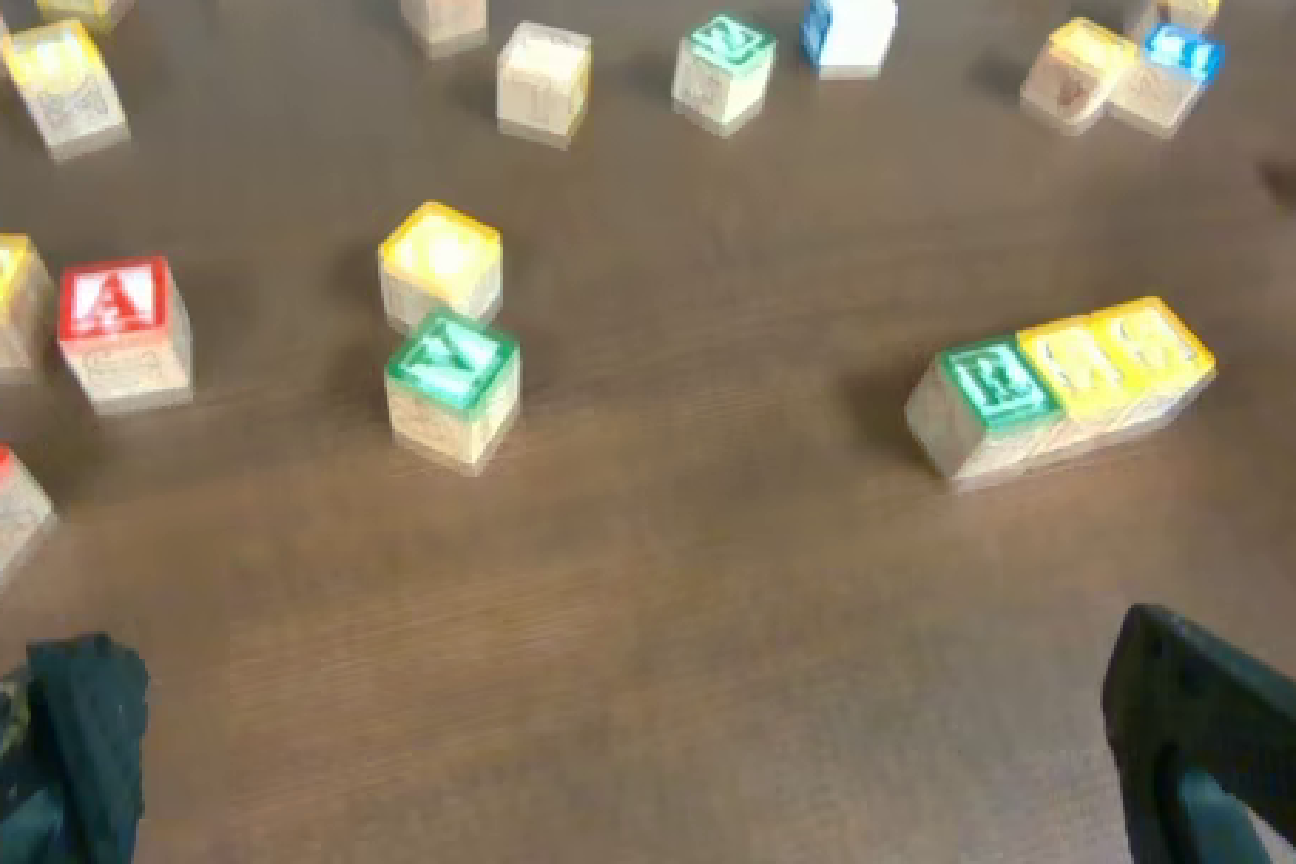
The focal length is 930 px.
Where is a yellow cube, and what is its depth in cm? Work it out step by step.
Pixel: (1146, 339)
Endpoints: (1141, 298), (1172, 416)
Size in pixels = sqrt((1172 - 1141)^2 + (416 - 298)^2) = 122 px
True size: about 4.1 cm
Distance from the camera = focal length * true size / size in pixels = 930 * 4.1 / 122 = 31.3 cm
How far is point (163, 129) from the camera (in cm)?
36.9
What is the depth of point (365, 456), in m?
0.286
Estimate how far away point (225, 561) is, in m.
0.261
